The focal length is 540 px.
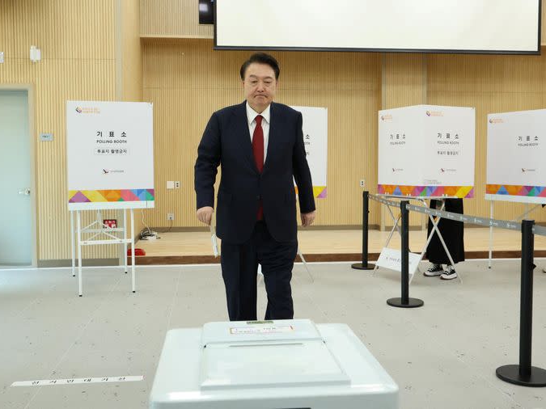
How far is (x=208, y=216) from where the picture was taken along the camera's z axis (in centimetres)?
220

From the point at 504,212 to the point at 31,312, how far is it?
7461mm

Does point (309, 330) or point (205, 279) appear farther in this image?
point (205, 279)

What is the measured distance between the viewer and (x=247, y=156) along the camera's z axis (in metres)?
2.26

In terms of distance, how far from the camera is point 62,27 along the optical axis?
570 cm

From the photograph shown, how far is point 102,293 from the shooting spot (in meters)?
4.57

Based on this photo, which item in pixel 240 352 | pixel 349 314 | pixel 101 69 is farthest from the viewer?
pixel 101 69

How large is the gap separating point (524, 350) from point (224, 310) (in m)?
2.09

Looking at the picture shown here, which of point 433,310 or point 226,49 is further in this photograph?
point 226,49

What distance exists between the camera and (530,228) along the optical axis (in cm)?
266

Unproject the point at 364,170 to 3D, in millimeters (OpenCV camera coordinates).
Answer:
(1458, -536, 8685)

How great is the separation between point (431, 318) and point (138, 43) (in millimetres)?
5893

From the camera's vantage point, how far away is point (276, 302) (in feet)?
7.62

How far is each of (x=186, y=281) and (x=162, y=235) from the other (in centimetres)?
306

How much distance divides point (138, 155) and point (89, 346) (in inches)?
70.3

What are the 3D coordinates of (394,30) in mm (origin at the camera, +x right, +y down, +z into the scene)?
(1741, -2504, 7819)

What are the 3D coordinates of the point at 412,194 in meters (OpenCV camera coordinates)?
(1.24, -0.09, 4.84)

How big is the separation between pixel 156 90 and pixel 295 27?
231cm

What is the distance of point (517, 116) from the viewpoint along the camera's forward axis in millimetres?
5122

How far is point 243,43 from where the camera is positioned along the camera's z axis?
7626mm

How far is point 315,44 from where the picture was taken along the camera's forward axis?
304 inches

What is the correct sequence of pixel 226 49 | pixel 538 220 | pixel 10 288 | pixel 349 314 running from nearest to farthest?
pixel 349 314, pixel 10 288, pixel 226 49, pixel 538 220

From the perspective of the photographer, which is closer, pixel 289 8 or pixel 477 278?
pixel 477 278
